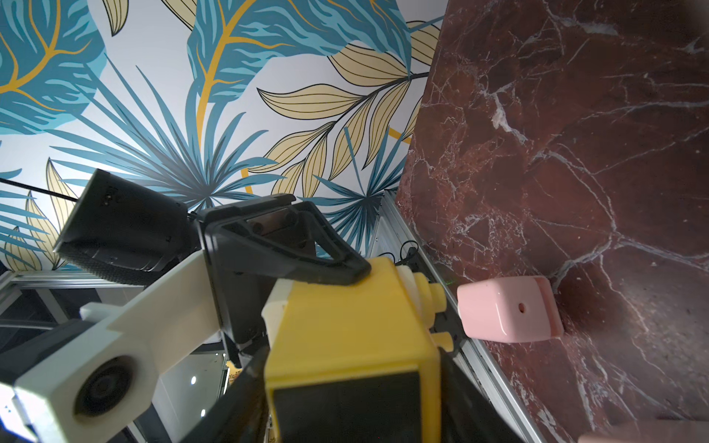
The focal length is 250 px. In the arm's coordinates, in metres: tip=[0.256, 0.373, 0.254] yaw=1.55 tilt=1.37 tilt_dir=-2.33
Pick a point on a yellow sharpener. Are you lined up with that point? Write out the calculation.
Yellow sharpener: pixel (353, 371)
Where the gripper would land if lowered vertically: right of the picture
Error right in the picture: about 0.028 m (measured parallel to the ground, though from here the point appears left of the landing spot)
Error up in the picture: about 0.004 m
Picture right, in the arm's axes = (cos(yaw), sin(yaw)) = (cos(1.55), sin(1.55)) = (0.021, 1.000)
Picture up, in the arm's axes = (-sin(yaw), cos(yaw)) = (-1.000, 0.021)
Move = error right * picture right + error up * picture up = 0.028 * (0.021, 1.000) + 0.004 * (-1.000, 0.021) = (-0.003, 0.028) m
Goal = tip + move = (0.256, 0.373) + (-0.003, 0.028) = (0.253, 0.401) m
Distance to move = sqrt((-0.003)^2 + 0.028^2) = 0.028 m
Lined up (within 0.02 m)? 0.028 >= 0.02, so no
